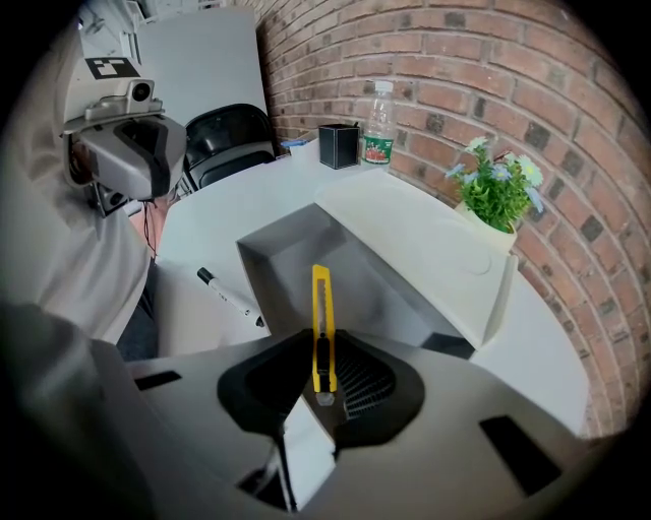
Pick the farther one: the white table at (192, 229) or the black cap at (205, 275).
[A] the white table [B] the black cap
[A] the white table
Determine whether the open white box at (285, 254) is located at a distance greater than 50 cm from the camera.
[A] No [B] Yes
[A] No
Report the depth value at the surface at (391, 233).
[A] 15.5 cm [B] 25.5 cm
[A] 15.5 cm
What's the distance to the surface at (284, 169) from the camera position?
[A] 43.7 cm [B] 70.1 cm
[A] 43.7 cm
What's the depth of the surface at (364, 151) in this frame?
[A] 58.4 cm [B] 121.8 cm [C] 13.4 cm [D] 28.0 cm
[D] 28.0 cm
